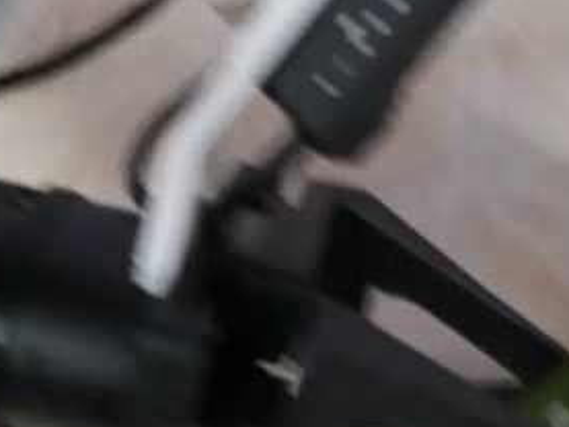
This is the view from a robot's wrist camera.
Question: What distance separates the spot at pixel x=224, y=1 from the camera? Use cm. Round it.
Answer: 38 cm.

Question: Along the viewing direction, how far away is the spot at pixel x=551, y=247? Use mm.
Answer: 292 mm.

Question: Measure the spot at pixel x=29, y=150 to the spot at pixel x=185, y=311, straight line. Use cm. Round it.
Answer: 31 cm.

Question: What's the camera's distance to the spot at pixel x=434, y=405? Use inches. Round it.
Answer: 8 in.

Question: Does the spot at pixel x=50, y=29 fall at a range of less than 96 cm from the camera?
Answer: Yep.

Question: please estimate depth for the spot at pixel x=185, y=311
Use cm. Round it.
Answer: 19 cm.

